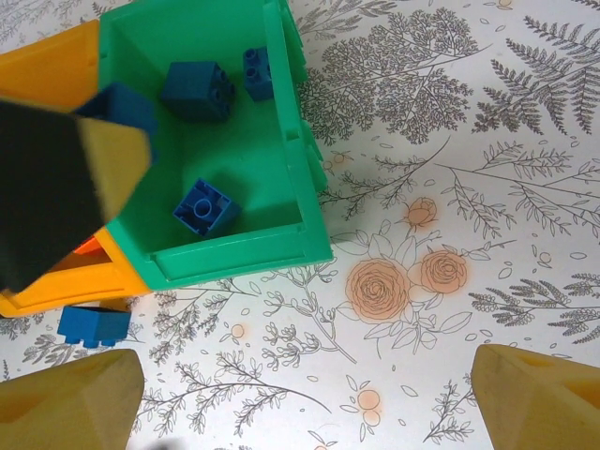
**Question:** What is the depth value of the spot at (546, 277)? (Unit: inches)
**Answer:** About 8.1 in

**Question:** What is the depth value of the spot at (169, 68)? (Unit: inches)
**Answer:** About 11.0 in

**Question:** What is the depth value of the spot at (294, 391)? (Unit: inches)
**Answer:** About 9.0 in

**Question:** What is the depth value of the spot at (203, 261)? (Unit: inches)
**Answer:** About 8.6 in

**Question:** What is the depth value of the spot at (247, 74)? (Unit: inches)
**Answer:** About 10.4 in

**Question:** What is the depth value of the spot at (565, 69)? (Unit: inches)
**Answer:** About 9.1 in

